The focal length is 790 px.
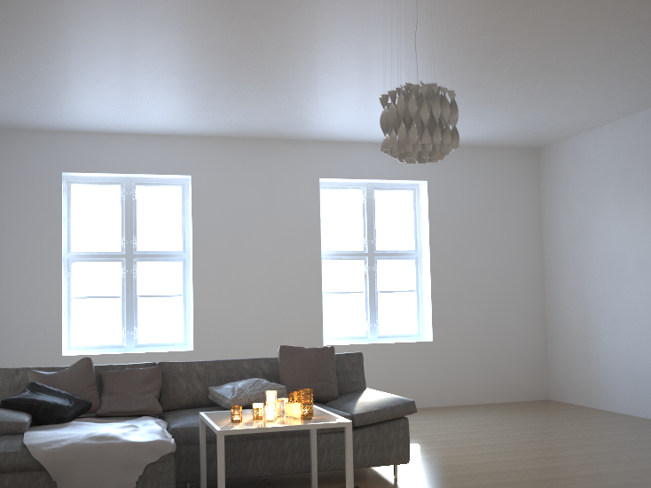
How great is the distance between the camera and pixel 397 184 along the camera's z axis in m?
8.56

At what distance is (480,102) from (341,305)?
271 centimetres

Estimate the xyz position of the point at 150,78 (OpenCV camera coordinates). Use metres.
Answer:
(-1.29, -1.22, 5.81)

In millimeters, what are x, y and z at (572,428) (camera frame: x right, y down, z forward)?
(2086, 1562, 6610)

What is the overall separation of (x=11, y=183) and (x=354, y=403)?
13.5 feet

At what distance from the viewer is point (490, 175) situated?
28.4 ft

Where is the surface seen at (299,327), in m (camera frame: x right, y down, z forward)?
(-0.26, 0.85, 7.92)

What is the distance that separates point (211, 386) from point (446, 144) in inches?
106

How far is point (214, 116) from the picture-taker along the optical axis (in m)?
7.00

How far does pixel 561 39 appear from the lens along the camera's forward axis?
5.16m

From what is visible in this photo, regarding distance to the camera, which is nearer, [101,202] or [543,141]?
[101,202]

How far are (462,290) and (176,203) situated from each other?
3.16 m

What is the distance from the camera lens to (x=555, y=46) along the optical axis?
5302mm

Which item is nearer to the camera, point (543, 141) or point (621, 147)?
point (621, 147)

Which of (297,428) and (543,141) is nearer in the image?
(297,428)

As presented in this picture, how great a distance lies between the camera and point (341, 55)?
538 centimetres

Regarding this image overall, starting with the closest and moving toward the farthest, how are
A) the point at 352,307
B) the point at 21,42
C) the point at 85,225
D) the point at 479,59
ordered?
the point at 21,42, the point at 479,59, the point at 85,225, the point at 352,307

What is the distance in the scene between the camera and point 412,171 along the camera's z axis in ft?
27.6

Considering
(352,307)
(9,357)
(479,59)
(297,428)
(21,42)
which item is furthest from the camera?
(352,307)

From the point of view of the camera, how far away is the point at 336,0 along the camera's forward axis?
4.42 metres

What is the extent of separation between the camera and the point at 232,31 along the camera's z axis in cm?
487

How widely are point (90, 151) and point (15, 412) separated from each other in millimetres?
3642

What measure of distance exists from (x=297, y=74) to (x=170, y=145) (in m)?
2.35
